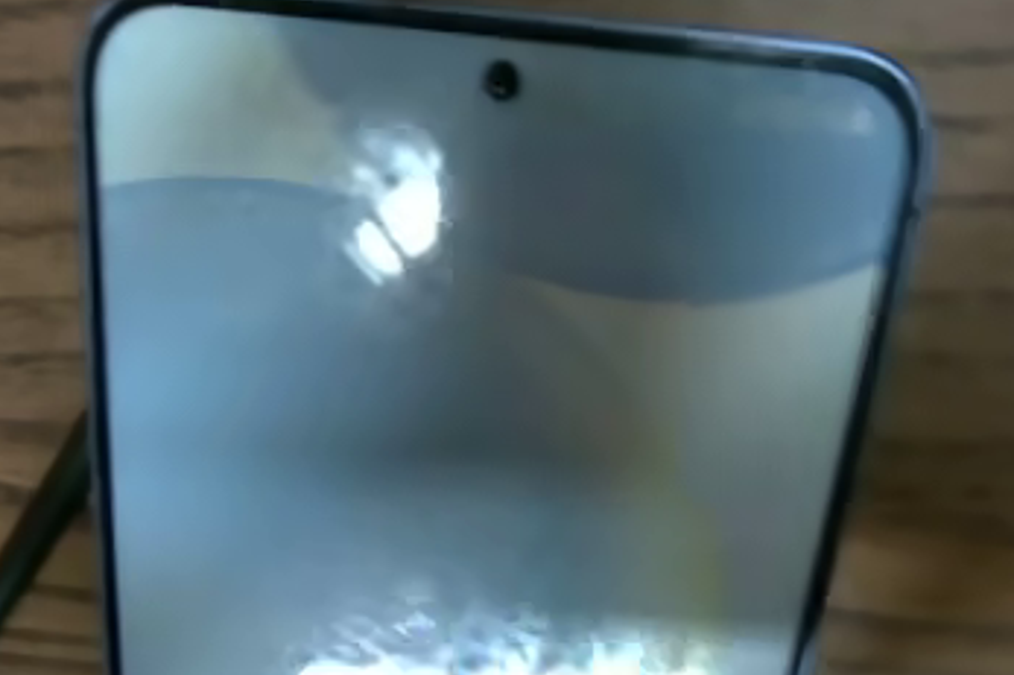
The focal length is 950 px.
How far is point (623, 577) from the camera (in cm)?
9.6
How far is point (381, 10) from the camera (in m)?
0.081
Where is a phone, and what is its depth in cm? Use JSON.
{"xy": [495, 246], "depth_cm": 8.6}
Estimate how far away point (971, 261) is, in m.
0.096
